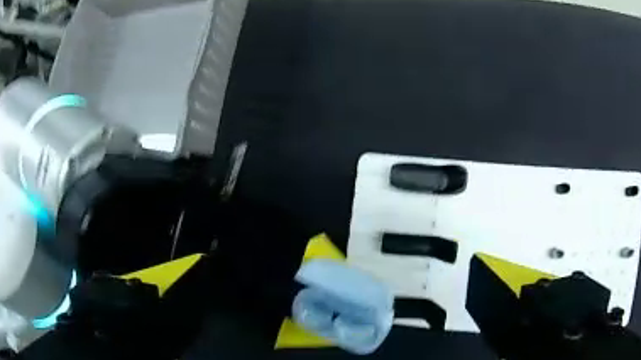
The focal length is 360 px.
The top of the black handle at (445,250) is 0.038 meters above the table.
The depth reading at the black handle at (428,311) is 0.278 meters.
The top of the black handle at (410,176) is 0.037 meters above the table.
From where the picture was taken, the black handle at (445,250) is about 0.281 meters away.
